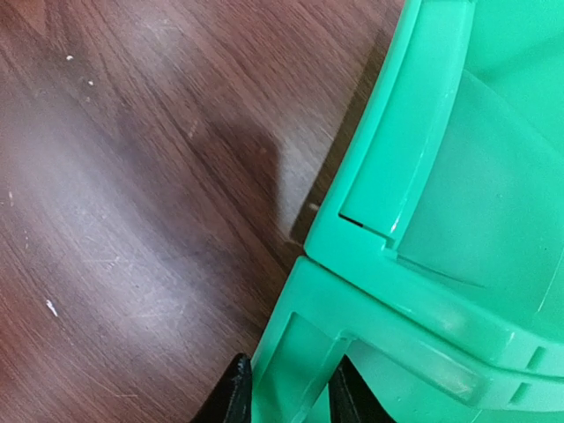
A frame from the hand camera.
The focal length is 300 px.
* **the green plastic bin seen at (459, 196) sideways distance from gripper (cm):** right: 8
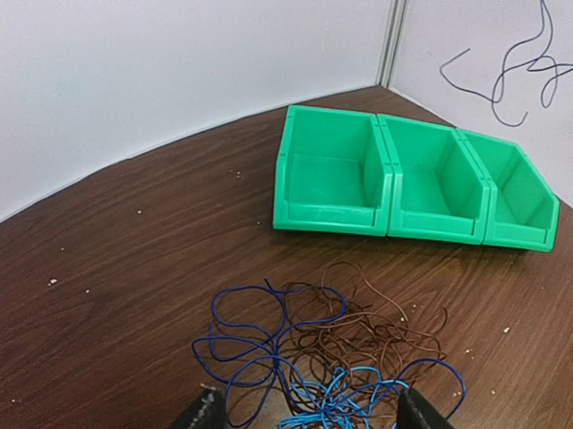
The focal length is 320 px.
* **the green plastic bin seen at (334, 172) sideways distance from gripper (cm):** right: 3
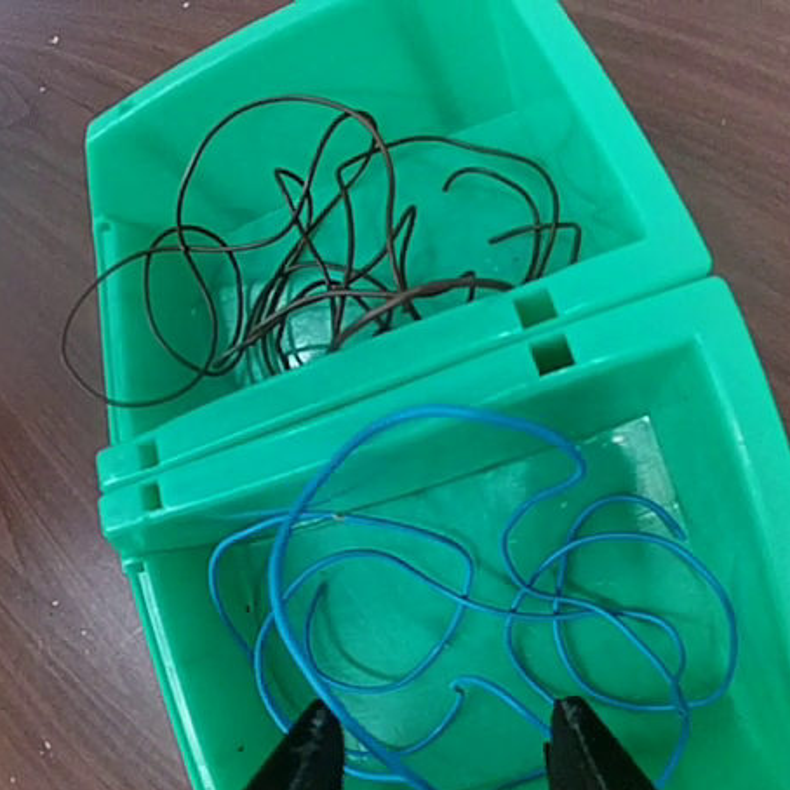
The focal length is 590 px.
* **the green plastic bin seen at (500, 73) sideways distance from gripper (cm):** right: 2
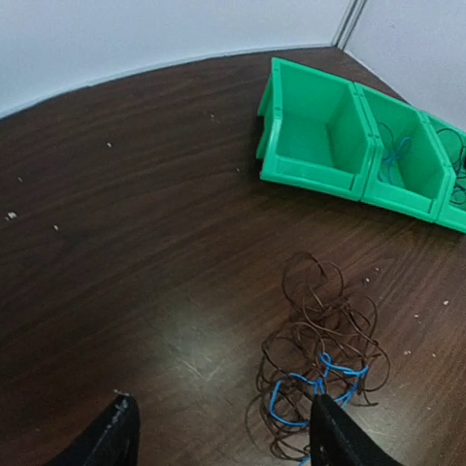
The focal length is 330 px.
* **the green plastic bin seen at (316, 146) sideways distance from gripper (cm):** right: 13
